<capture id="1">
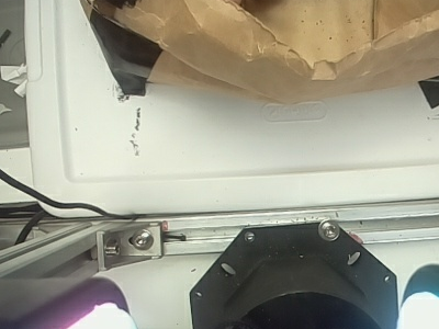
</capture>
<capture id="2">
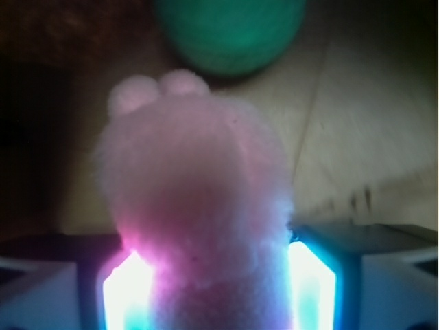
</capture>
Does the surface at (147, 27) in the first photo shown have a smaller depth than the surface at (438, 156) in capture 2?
No.

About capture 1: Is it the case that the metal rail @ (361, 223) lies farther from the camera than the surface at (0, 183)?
No.

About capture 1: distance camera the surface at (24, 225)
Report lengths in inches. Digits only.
14.4

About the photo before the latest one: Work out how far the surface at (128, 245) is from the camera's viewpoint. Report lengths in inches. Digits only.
11.9

